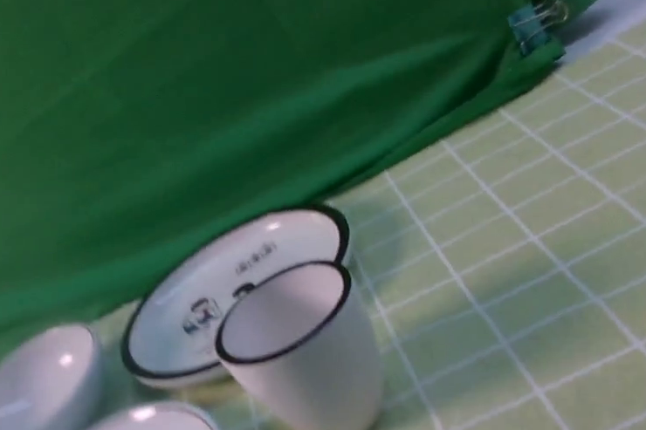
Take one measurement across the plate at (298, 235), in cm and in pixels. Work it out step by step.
Actual size: about 19.3 cm
Opposite edges: (138, 379), (324, 205)
Size in the image = sqrt((324 - 138)^2 + (379 - 205)^2) = 255 px
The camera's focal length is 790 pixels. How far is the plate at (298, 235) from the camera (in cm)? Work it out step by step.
Distance from the camera = focal length * actual size / size in the image = 790 * 19.3 / 255 = 59.8 cm
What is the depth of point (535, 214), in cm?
48.6
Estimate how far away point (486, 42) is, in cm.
59.9
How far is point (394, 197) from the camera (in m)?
0.604
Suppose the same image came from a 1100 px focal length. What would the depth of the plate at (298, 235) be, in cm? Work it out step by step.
Distance from the camera = focal length * actual size / size in the image = 1100 * 19.3 / 255 = 83.3 cm
